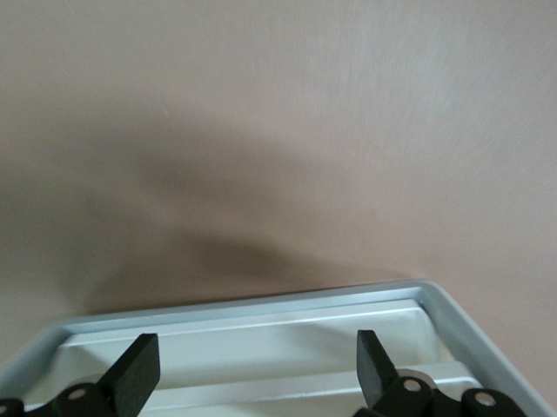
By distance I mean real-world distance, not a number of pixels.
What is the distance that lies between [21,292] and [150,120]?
0.573 feet

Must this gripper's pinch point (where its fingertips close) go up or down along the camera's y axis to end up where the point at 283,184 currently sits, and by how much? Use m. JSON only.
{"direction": "up", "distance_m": 0.081}

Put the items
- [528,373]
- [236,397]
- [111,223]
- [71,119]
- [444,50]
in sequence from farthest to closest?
[528,373]
[111,223]
[71,119]
[444,50]
[236,397]

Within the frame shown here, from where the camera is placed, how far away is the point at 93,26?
19.9 centimetres

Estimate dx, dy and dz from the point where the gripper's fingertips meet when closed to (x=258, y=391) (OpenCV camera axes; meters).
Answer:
(-0.001, 0.026, 0.000)

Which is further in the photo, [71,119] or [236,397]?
[71,119]

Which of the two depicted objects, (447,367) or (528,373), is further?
(528,373)

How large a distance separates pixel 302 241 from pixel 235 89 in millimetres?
110

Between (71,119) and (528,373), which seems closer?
(71,119)

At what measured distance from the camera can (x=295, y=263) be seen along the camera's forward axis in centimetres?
24.2

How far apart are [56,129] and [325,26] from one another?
0.183m

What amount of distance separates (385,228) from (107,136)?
19.5 cm

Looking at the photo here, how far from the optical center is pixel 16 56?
0.676 feet

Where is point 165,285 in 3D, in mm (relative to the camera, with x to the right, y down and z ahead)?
(-86, 55, 252)

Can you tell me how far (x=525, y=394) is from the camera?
142 mm

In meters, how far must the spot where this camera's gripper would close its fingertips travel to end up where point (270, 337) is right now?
0.072

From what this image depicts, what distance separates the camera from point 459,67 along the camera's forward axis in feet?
0.650

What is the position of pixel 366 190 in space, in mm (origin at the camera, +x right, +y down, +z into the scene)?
(57, -14, 223)

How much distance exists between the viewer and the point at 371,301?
232 millimetres

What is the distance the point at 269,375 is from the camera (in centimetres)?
24.1

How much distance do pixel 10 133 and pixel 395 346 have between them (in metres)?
0.295

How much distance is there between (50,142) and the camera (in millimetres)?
222

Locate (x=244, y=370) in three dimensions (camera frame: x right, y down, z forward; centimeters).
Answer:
(-2.6, 11.3, 23.8)

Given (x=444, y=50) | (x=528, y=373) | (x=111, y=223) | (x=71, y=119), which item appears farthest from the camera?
(x=528, y=373)

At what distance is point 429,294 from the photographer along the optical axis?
22.1 cm

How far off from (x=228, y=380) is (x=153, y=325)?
0.066 meters

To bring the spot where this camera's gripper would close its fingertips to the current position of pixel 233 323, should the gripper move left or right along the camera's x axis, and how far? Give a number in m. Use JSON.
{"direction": "left", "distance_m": 0.022}
